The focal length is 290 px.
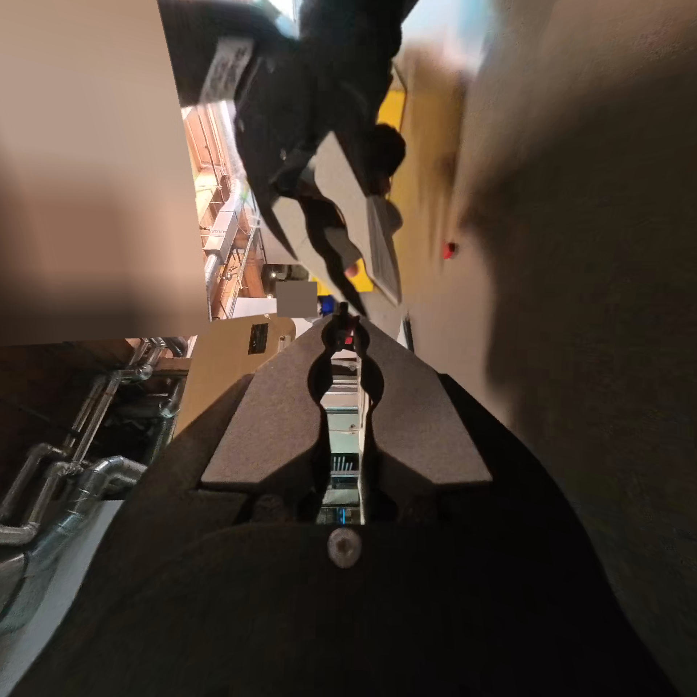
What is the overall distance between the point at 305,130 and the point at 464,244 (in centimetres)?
11.0

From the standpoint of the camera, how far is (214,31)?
5.41 inches

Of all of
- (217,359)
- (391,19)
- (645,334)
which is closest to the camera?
(645,334)

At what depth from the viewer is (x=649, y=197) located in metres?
0.064

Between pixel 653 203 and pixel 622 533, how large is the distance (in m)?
0.074

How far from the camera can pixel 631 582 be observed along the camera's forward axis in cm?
6.5

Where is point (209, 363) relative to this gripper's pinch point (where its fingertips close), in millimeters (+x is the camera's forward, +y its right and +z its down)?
(471, -297, 48)

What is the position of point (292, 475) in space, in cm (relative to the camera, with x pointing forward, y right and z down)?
(6.6, -1.3, 2.9)

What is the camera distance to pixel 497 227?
0.124m

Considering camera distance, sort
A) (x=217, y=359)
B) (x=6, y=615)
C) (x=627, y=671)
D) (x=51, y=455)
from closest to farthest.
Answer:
(x=627, y=671)
(x=217, y=359)
(x=6, y=615)
(x=51, y=455)

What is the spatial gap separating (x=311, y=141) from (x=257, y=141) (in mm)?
41

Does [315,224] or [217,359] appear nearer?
[315,224]

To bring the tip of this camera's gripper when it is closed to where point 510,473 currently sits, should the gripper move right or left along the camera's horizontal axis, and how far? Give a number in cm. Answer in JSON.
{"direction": "right", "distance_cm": 3.7}

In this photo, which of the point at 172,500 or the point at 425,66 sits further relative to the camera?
the point at 425,66

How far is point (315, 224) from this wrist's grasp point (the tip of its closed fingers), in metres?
0.086

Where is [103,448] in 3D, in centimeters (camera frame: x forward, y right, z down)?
(298.4, -249.8, 101.7)

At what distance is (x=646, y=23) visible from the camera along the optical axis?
2.60 inches

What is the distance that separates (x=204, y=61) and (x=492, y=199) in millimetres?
153

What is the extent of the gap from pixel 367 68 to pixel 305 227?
3.51 inches

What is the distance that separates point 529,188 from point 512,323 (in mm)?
48

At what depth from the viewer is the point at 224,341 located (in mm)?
638

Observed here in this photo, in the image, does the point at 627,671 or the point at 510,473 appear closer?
the point at 627,671

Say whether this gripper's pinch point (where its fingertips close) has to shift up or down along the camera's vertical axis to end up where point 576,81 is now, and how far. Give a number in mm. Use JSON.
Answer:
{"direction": "up", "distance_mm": 62}

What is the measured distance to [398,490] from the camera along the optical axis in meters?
0.070

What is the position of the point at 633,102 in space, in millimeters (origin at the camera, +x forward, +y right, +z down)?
(68, 67, -57)

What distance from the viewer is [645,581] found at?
62mm

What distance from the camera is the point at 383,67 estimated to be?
0.552ft
